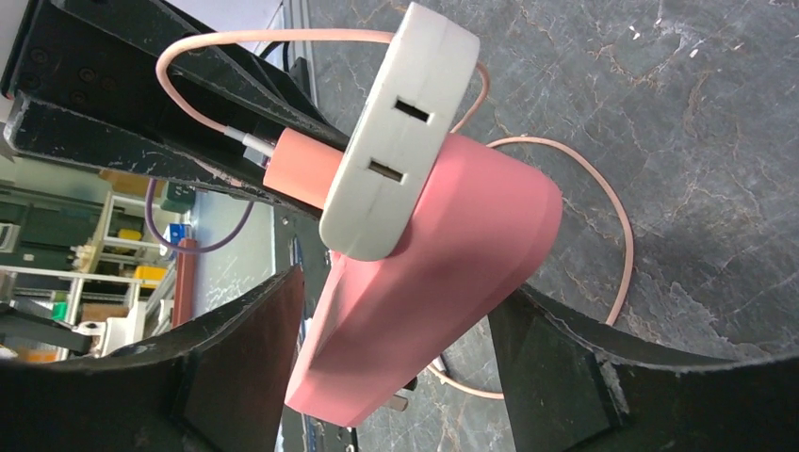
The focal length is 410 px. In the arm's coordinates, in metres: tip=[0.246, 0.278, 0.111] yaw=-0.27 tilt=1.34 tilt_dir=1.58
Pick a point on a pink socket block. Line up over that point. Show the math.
Pink socket block: pixel (403, 301)
Going straight down, the gripper lands at: (543, 300)
Error right in the picture ≈ 0.039 m (as if seen from straight overhead; perspective puts the point's pixel left of the landing spot)
Error up in the picture ≈ -0.017 m
Picture right, in the arm's axes = (cos(yaw), sin(yaw)) = (cos(-0.27), sin(-0.27)) = (0.964, -0.267)
Picture up, in the arm's axes = (-sin(yaw), cos(yaw)) = (0.267, 0.964)
Move = error right × picture right + error up × picture up = 0.039 × (0.964, -0.267) + (-0.017) × (0.267, 0.964) = (0.033, -0.027) m
New position = tip + move = (0.246, 0.278) + (0.033, -0.027) = (0.279, 0.251) m
Length of the move = √(0.033² + (-0.027)²) = 0.043 m
Lined up to begin with (within 0.02 m)? 0.043 ≥ 0.02, so no
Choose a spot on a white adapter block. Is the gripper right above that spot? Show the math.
White adapter block: pixel (425, 71)
Going straight down, the gripper lands at: (543, 300)
Error right in the picture ≈ 0.067 m (as if seen from straight overhead; perspective puts the point's pixel left of the landing spot)
Error up in the picture ≈ 0.021 m
Picture right, in the arm's axes = (cos(yaw), sin(yaw)) = (cos(-0.27), sin(-0.27)) = (0.964, -0.267)
Picture up, in the arm's axes = (-sin(yaw), cos(yaw)) = (0.267, 0.964)
Move = error right × picture right + error up × picture up = 0.067 × (0.964, -0.267) + 0.021 × (0.267, 0.964) = (0.070, 0.002) m
New position = tip + move = (0.246, 0.278) + (0.070, 0.002) = (0.316, 0.280) m
Length of the move = √(0.070² + 0.002²) = 0.070 m
Lined up (within 0.02 m)? 0.070 ≥ 0.02, so no
